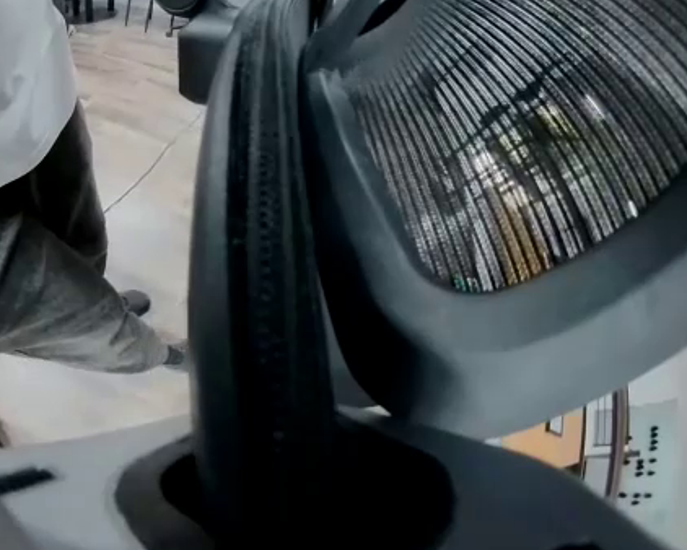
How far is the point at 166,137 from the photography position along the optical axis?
1.07 metres

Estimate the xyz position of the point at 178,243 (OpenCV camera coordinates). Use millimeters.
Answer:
(-736, -151, 943)

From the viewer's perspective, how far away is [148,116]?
104.5 cm

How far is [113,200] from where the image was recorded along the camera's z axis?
824 mm

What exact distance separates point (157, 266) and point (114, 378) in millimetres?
499

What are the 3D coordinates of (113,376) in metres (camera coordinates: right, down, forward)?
(-0.856, 0.389, 0.634)

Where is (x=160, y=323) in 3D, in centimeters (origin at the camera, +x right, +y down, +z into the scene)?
(-72.7, 19.2, 80.2)

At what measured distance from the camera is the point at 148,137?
3.321ft

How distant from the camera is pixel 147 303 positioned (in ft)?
2.55

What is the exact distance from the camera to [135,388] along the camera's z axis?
0.67m

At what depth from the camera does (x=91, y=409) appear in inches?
21.25

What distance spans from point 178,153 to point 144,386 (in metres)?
1.19

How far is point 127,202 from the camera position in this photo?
86.3 centimetres

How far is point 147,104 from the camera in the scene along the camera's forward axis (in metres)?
1.06
